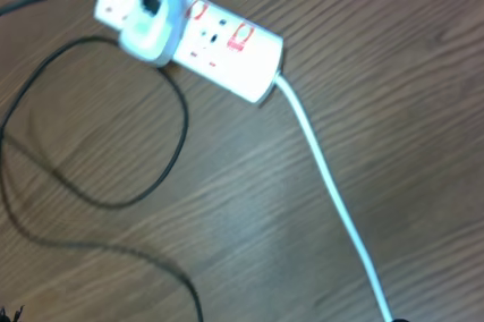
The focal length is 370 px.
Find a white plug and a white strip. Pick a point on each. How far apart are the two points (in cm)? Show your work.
White plug: pixel (154, 26), depth ≈ 33.9 cm
White strip: pixel (282, 84), depth ≈ 35.5 cm
Difference in the image plane ≈ 13.1 cm
Depth difference = 35.5 − 33.9 = 1.6 cm
Distance = √(difference in the image plane² + depth difference²) = √(13.1² + 1.6²) = 13.2 cm
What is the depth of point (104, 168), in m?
0.427
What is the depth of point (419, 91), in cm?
33.9
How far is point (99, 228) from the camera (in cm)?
43.5
